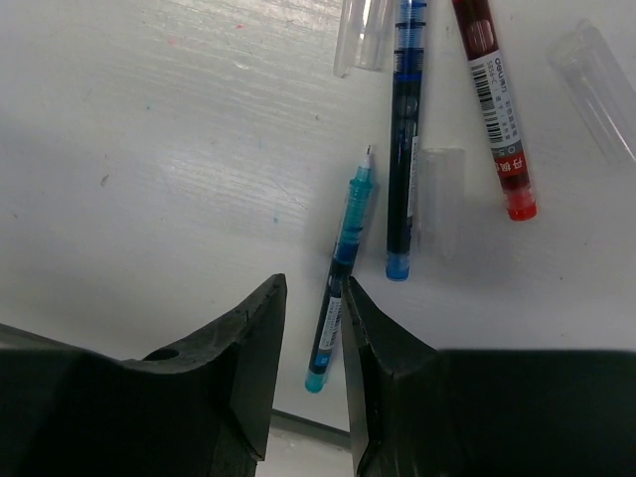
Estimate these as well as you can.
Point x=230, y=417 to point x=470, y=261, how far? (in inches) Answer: Approx. 4.6 inches
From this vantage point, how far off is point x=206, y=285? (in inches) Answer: Approx. 7.3 inches
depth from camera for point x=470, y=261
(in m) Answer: Approx. 0.157 metres
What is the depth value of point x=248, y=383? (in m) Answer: Approx. 0.083 metres
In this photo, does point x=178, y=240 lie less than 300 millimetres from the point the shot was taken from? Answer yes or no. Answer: Yes
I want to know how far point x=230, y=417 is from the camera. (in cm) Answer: Approx. 6.9 centimetres
